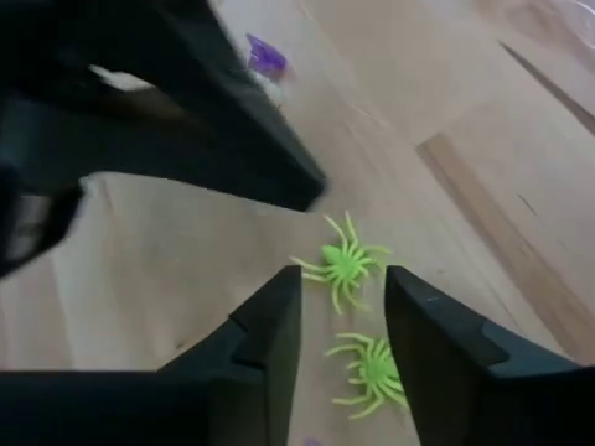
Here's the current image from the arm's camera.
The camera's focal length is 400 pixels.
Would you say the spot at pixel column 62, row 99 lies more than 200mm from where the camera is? no
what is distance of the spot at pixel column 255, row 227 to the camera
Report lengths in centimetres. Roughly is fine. The depth of the spot at pixel column 255, row 227 is 16cm.
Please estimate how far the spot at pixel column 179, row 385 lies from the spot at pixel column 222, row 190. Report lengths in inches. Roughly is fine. A string stretched from the spot at pixel column 179, row 385 to the spot at pixel column 222, row 190 would measure 4in.
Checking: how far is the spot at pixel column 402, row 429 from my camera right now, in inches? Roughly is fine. Seen from the camera, the spot at pixel column 402, row 429 lies at a depth of 5in.
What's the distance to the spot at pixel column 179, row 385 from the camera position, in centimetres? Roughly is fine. The camera sees the spot at pixel column 179, row 385 at a depth of 3cm.
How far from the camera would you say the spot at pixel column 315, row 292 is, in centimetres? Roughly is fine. The spot at pixel column 315, row 292 lies at roughly 14cm from the camera.
